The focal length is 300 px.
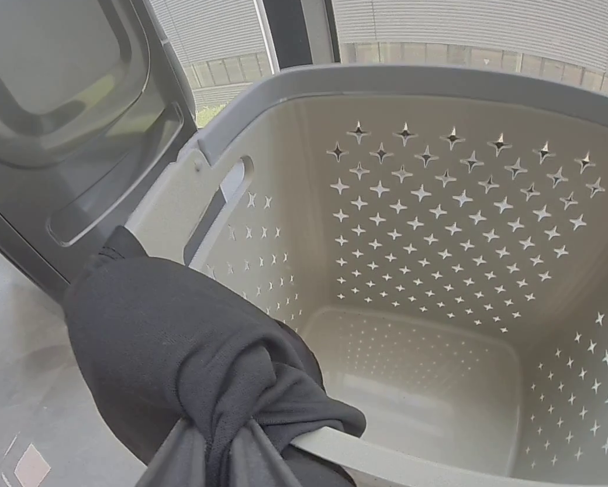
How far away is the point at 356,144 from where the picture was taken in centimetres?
28.0

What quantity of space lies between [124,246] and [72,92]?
0.294 metres

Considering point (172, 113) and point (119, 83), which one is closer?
point (119, 83)

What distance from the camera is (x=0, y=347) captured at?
0.465 meters

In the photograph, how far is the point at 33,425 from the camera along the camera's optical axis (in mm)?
353

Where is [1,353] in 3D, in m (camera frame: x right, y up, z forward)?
(-0.695, -0.269, 0.455)

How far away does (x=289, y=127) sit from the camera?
0.266 meters

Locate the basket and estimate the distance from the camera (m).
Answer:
[489,273], 0.340 m

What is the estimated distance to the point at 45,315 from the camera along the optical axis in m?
0.524

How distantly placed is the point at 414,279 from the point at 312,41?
16.17 inches

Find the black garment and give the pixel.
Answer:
(196, 373)

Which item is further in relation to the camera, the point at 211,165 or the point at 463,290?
the point at 463,290

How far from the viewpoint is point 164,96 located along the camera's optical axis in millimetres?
417

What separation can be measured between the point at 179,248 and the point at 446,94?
23.2cm

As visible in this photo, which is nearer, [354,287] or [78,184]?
[78,184]

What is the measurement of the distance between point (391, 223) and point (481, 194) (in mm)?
97

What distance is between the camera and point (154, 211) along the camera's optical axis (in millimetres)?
152

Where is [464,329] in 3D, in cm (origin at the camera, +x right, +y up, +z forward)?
(23.4, -11.8, 42.3)

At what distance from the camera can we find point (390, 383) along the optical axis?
1.309 ft
